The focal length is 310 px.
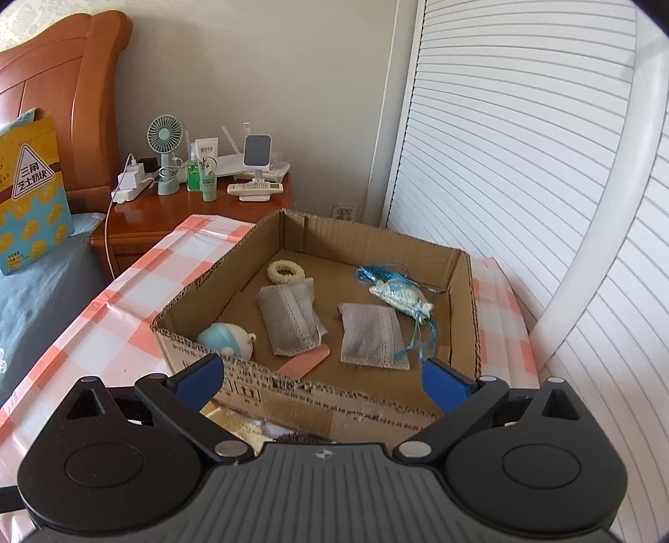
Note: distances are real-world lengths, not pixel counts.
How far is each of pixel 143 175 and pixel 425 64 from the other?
33.06 inches

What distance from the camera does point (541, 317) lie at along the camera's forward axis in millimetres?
342

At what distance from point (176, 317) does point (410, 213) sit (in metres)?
0.760

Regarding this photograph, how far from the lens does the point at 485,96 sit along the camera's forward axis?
1.511 feet

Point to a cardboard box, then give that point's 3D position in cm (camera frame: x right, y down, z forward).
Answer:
(268, 376), at (-3.7, 6.0, 20.0)

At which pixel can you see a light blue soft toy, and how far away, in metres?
(228, 338), 0.247 metres

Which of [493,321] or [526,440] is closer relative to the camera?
[526,440]

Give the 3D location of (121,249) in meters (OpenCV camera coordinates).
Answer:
(-0.452, -0.082, 0.590)

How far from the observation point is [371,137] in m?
0.923

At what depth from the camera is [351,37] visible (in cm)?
70.5

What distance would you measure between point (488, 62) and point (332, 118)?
0.542m

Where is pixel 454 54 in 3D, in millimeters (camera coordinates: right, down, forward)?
(305, -540, 528)

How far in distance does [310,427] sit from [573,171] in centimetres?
44.4

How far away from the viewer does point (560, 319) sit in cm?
30.7

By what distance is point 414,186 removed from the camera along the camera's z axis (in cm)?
82.2

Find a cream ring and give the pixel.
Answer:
[284,271]

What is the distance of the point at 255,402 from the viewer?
229 mm

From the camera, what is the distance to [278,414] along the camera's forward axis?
0.230 metres

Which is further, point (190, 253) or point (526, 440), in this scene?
point (190, 253)

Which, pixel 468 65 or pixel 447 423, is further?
pixel 468 65
